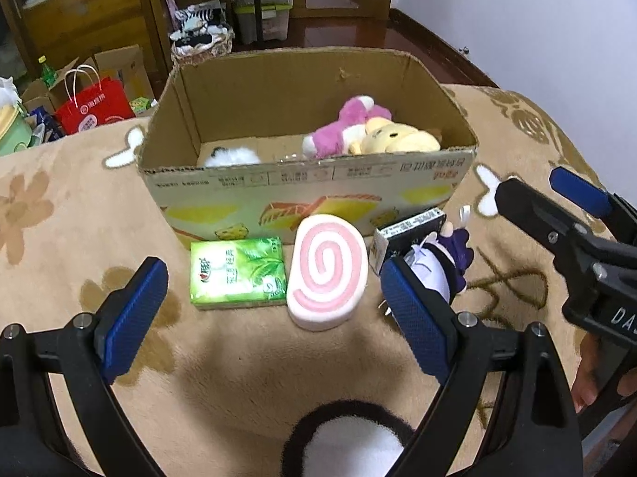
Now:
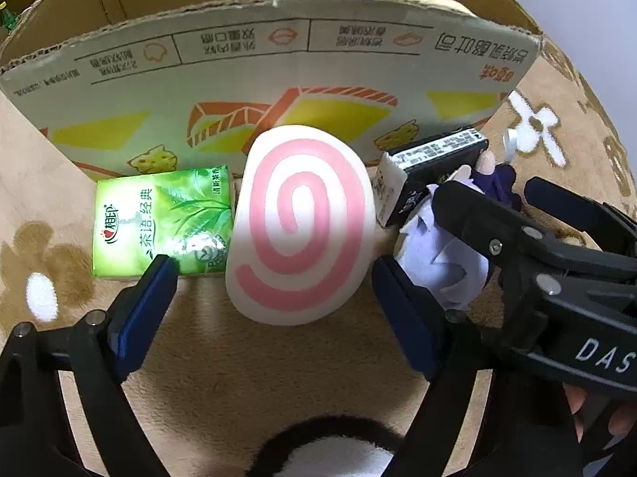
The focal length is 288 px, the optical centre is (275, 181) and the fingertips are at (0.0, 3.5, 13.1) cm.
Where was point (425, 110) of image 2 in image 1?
[400, 201]
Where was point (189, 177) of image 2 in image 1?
[257, 243]
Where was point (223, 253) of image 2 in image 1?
[280, 288]
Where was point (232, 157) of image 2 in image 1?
[282, 231]
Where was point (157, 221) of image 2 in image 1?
[238, 269]
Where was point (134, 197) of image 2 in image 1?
[221, 254]
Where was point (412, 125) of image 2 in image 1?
[393, 210]
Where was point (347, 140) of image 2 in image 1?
[353, 221]
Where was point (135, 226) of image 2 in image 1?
[223, 271]
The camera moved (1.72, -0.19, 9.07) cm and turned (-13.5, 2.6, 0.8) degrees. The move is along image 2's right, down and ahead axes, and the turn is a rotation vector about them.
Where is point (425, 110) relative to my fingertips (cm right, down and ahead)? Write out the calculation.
Same point in image 1: (400, 201)
Lens distortion: too large to triangulate
Estimated depth ≈ 11.8 cm
Right of the camera ≈ 7.0 cm
Down from the camera ≈ -3.3 cm
From the fingertips = (right, down, depth) - fingertips = (7.0, -3.3, 11.8) - (0.0, 3.5, 13.1) = (7.0, -6.8, -1.3) cm
Between the fingers? no
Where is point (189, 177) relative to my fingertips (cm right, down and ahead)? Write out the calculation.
Same point in image 1: (257, 243)
Lens distortion: small
With the camera's turn undone = (257, 243) rotated by (13.5, -2.6, -0.8) degrees = (245, 175)
Disparity in x = 245 - 189 = 56 px
Pixels from centre = 245 - 275 = -30 px
Depth = (focal length · move right - pixels from centre · move ahead) / disparity = (288 · 1.72 - (-30) · 9.07) / 56 = (495.36 - (-272.1)) / 56 = 767.46 / 56 = 13.7 cm
Right of the camera = (x - centre x) · depth / focal length = (189 - 275) · 13.7 / 288 = -4.1 cm
Down from the camera = (y - centre y) · depth / focal length = (177 - 181) · 13.7 / 288 = -0.2 cm
From the fingertips = (right, down, depth) - fingertips = (-4.1, -0.2, 13.7) - (0.0, 3.5, 13.1) = (-4.1, -3.7, 0.6) cm
Between the fingers? no
